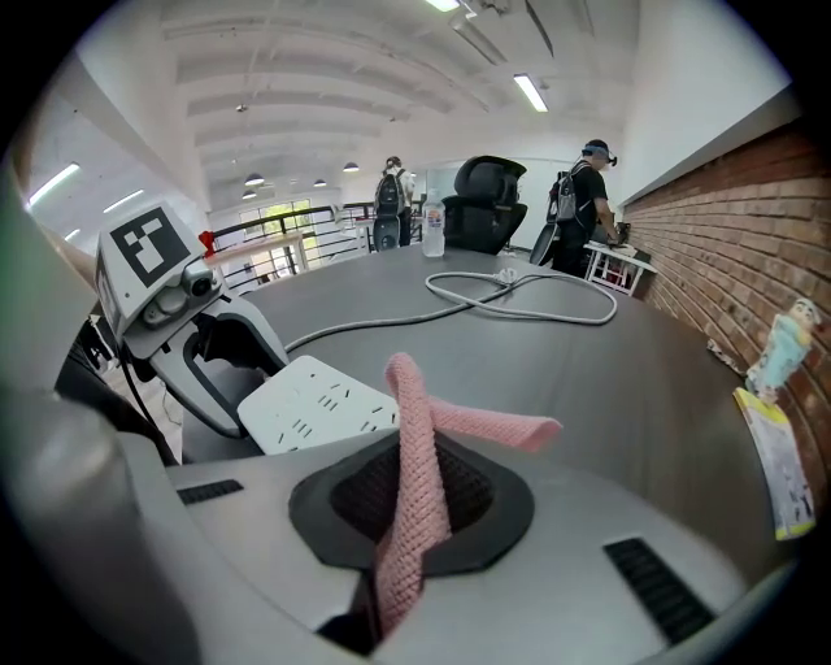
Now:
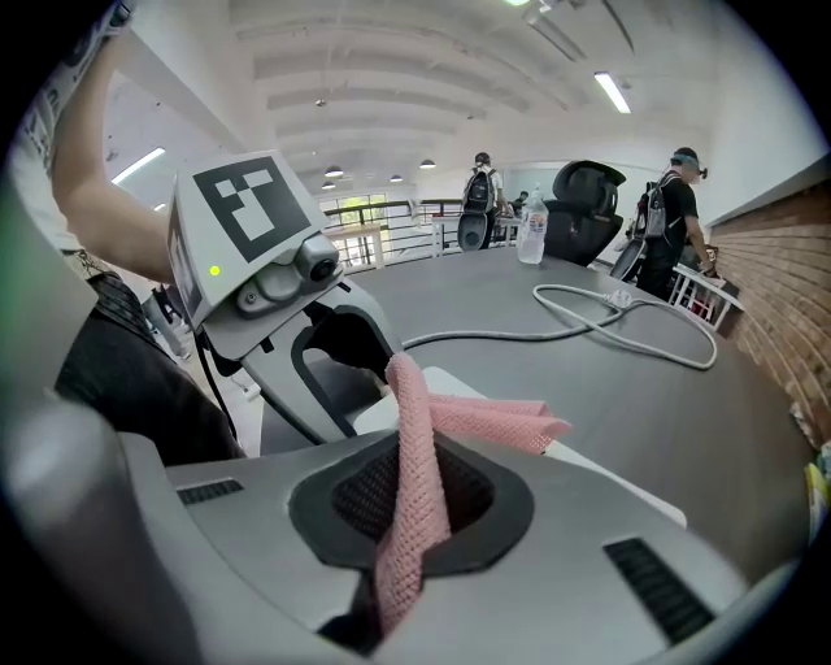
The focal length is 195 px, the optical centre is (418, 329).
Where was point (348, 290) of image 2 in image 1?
[229, 300]
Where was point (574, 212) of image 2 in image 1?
[479, 205]
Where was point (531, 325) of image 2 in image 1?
[416, 309]
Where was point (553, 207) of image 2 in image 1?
[456, 202]
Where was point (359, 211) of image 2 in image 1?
[280, 219]
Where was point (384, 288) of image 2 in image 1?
[289, 295]
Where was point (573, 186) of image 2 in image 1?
[473, 180]
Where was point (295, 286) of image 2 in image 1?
[182, 302]
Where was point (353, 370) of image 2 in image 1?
[253, 372]
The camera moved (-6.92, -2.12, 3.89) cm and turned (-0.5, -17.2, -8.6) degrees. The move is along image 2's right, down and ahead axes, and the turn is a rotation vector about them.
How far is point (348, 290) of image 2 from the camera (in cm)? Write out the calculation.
Same point in image 1: (229, 300)
Lens distortion: too large to triangulate
Depth ≈ 15.4 cm
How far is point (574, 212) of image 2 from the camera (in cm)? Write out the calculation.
Same point in image 1: (479, 205)
Lens distortion: too large to triangulate
Depth ≈ 50.9 cm
